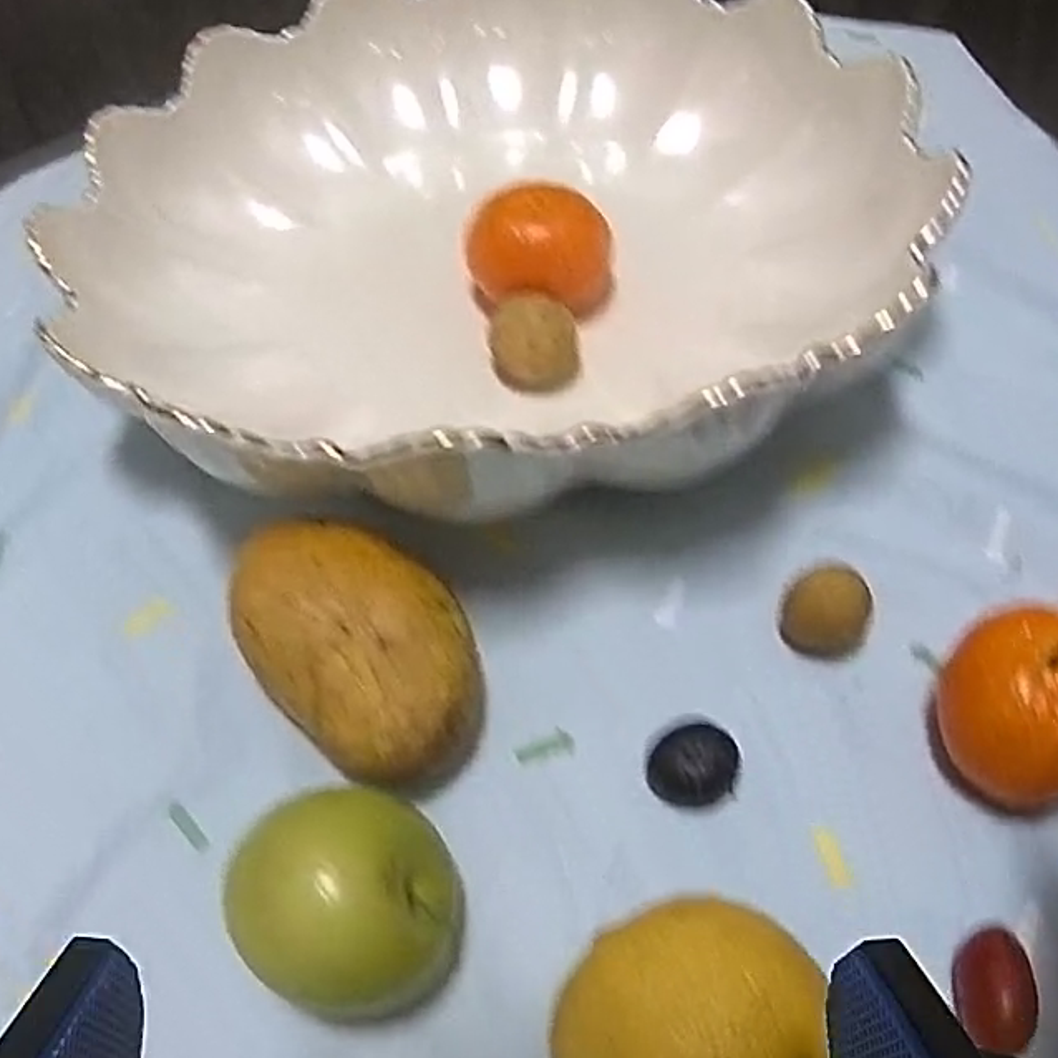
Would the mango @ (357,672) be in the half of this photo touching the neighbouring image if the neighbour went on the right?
No

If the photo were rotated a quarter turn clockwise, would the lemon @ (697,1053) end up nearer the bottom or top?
Bottom

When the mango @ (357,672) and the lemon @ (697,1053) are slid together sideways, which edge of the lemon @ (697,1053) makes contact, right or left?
Left

